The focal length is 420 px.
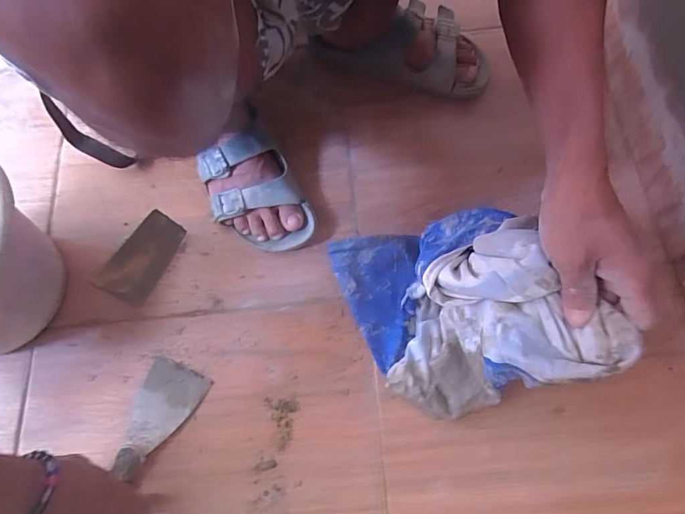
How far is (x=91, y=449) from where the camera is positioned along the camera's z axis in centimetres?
46.4

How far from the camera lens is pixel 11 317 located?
44.5cm

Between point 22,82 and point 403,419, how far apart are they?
71.7 cm

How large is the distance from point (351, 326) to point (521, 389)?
0.674 ft

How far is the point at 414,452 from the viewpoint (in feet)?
1.482

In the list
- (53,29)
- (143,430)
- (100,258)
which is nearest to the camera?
(53,29)

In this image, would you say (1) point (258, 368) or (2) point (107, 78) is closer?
(2) point (107, 78)

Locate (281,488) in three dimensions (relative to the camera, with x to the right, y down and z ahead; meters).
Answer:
(-0.063, 0.244, 0.445)

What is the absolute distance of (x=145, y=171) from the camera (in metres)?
0.581

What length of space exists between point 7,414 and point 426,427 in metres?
0.466

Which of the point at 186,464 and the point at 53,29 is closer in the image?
the point at 53,29

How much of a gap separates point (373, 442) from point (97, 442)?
0.298 metres

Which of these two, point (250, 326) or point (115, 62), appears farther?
point (250, 326)

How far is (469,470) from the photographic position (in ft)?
1.445

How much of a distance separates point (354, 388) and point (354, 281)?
125 millimetres

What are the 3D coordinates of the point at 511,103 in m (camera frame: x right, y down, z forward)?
(0.248, -0.223, 0.596)

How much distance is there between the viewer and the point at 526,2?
0.337 m

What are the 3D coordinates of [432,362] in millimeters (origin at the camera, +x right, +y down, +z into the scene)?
(100, 115, 452)

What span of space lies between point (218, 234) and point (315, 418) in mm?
255

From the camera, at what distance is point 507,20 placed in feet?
1.184

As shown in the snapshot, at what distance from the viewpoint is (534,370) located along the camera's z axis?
0.309 metres

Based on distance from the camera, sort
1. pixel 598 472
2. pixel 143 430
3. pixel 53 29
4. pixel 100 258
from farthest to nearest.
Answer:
pixel 100 258 → pixel 143 430 → pixel 598 472 → pixel 53 29

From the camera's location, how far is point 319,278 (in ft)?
1.715
